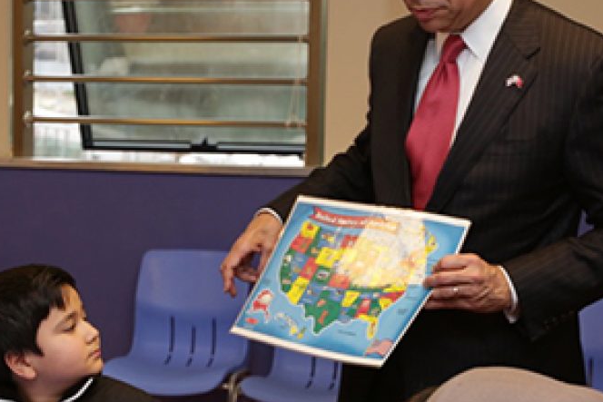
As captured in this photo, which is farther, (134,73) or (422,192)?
(134,73)

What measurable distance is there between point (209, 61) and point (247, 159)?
48cm

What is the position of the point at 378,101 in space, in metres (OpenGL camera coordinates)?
(0.15, 0.20, -2.17)

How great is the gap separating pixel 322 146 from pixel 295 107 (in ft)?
1.01

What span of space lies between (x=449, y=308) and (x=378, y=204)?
268mm

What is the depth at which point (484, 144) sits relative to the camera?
6.37 ft

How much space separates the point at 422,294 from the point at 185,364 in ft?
7.60

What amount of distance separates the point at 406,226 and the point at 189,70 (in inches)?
116

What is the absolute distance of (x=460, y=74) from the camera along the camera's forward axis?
205 cm

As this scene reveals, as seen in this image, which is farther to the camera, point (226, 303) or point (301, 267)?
point (226, 303)

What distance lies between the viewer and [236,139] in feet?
15.4

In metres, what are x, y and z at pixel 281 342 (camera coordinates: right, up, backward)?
(-0.04, -0.25, -1.90)

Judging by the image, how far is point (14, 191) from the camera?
449cm

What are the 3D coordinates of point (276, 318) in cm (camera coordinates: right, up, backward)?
(-5, -22, -197)

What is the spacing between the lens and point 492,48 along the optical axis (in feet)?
6.51

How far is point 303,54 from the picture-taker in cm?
450

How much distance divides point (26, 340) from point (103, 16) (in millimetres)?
2982

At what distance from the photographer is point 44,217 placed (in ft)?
14.7

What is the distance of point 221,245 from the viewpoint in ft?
14.2

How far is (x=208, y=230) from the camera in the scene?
4324 millimetres

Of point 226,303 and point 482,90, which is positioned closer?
point 482,90
